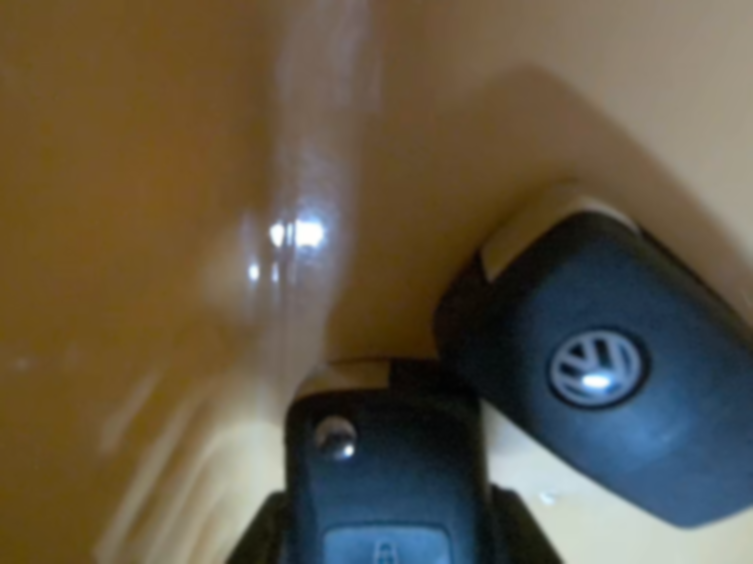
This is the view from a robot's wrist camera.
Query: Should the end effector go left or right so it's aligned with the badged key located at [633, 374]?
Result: right
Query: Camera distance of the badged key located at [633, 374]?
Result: 78 millimetres
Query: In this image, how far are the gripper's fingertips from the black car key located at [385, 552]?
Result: 17 millimetres
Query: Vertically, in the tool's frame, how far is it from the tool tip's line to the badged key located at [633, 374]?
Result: up: 34 millimetres
